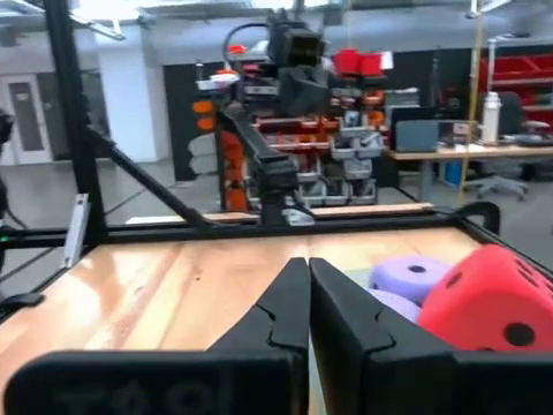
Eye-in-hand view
> Tell me whether the spot at (116, 227) is closer to the camera than the spot at (10, 168). Yes or no?
Yes.
> Compared to the spot at (372, 183), how much farther from the lens is the spot at (506, 219)?
Roughly 0.86 metres.
> How far away from the viewer does the spot at (183, 47) sit?
Roughly 4.85 metres.
> How far is the spot at (499, 324) from me, looking through this camera?
Roughly 0.24 metres.
> Find the depth of the spot at (515, 119).
Roughly 3.09 metres.
